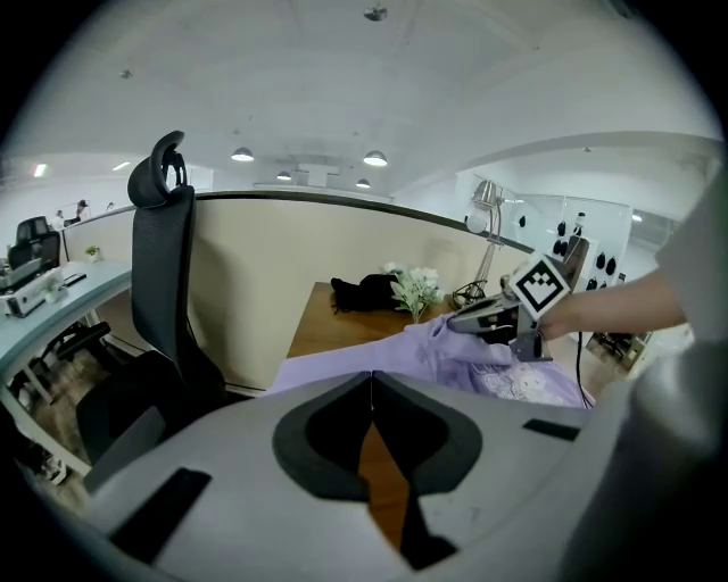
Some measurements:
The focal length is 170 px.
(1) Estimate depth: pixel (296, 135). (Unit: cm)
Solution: ~301.5cm
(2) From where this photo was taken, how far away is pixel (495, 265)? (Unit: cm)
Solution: ~63.4cm
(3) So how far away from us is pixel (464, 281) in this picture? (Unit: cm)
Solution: ~64.0cm
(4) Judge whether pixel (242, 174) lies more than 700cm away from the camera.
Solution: no
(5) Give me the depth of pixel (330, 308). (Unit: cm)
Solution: ~42.6cm
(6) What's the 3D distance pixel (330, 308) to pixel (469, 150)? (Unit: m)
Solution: ~3.053m
